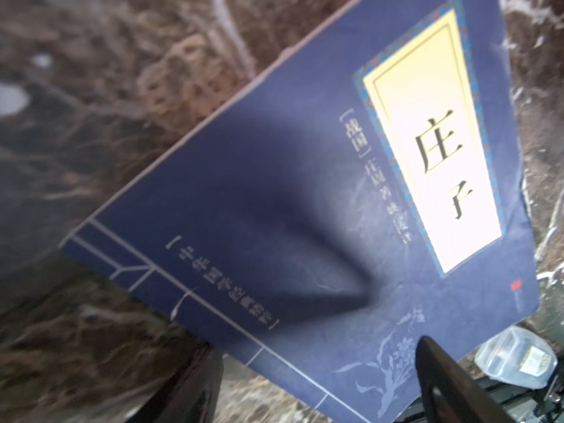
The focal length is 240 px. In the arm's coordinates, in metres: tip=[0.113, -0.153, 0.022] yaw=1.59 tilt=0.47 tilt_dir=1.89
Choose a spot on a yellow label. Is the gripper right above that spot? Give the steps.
Yellow label: pixel (419, 89)
Where the gripper would land: (307, 339)
Offset right in the picture ≈ 0.032 m
Offset up in the picture ≈ 0.086 m
Picture right, in the arm's axes = (cos(yaw), sin(yaw)) = (cos(1.59), sin(1.59)) = (-0.019, 1.000)
Picture up, in the arm's axes = (-sin(yaw), cos(yaw)) = (-1.000, -0.019)
Move = offset right × picture right + offset up × picture up = 0.032 × (-0.019, 1.000) + 0.086 × (-1.000, -0.019) = (-0.087, 0.030) m
Goal = tip + move = (0.113, -0.153) + (-0.087, 0.030) = (0.026, -0.123) m
Distance to move = √((-0.087)² + 0.030²) = 0.092 m
Lined up (within 0.02 m)? 0.092 ≥ 0.02, so no
